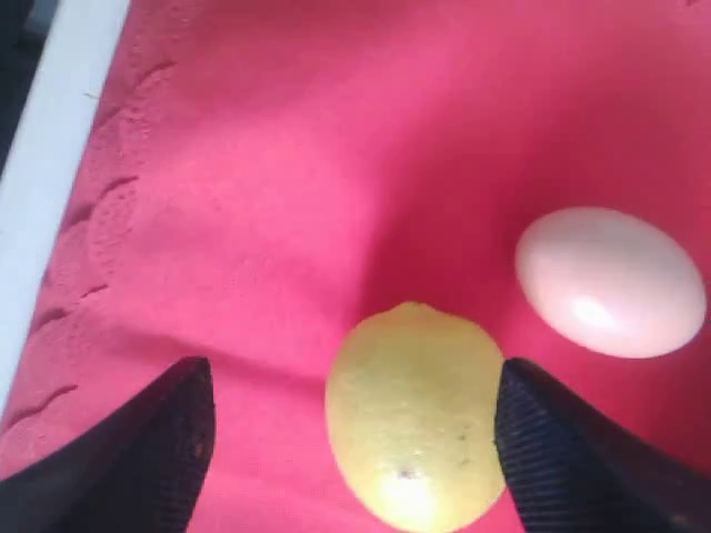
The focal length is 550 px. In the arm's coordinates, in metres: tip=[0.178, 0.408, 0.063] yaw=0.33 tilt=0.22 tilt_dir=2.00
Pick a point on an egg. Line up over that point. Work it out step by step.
Egg: pixel (611, 282)
Spot straight below the gripper: (359, 340)
Error right in the image ≈ 0.071 m
Error up in the image ≈ 0.020 m
Image right, in the arm's axes = (cos(yaw), sin(yaw)) = (cos(0.33), sin(0.33)) = (0.946, 0.324)
Image up, in the arm's axes = (-sin(yaw), cos(yaw)) = (-0.324, 0.946)
Move = error right * image right + error up * image up = 0.071 * (0.946, 0.324) + 0.020 * (-0.324, 0.946) = (0.061, 0.042) m
Goal = tip + move = (0.178, 0.408) + (0.061, 0.042) = (0.239, 0.450) m
Distance to move = sqrt(0.061^2 + 0.042^2) = 0.074 m
Already lined up (within 0.02 m)? 0.074 >= 0.02, so no
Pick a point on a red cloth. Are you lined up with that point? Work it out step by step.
Red cloth: pixel (307, 166)
Spot straight below the gripper: (359, 340)
Error right in the image ≈ -0.019 m
Error up in the image ≈ 0.051 m
Image right, in the arm's axes = (cos(yaw), sin(yaw)) = (cos(0.33), sin(0.33)) = (0.946, 0.324)
Image up, in the arm's axes = (-sin(yaw), cos(yaw)) = (-0.324, 0.946)
Move = error right * image right + error up * image up = -0.019 * (0.946, 0.324) + 0.051 * (-0.324, 0.946) = (-0.034, 0.042) m
Goal = tip + move = (0.178, 0.408) + (-0.034, 0.042) = (0.144, 0.450) m
Distance to move = sqrt((-0.034)^2 + 0.042^2) = 0.054 m
Lined up (within 0.02 m)? 0.054 >= 0.02, so no
